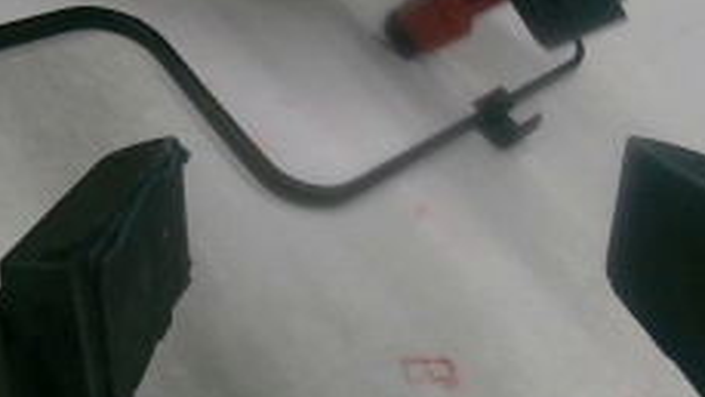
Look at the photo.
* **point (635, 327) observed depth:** 7.6 in
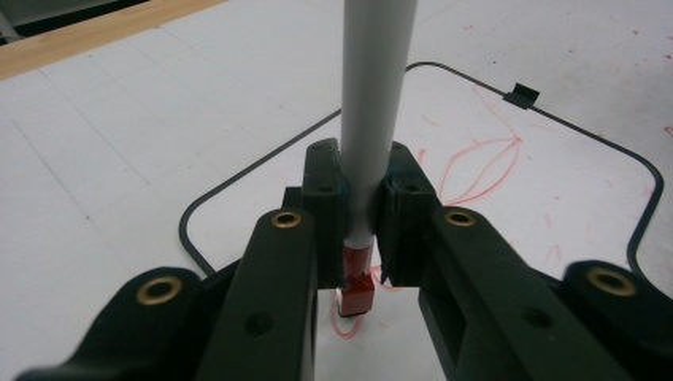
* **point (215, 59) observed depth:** 10.0 in
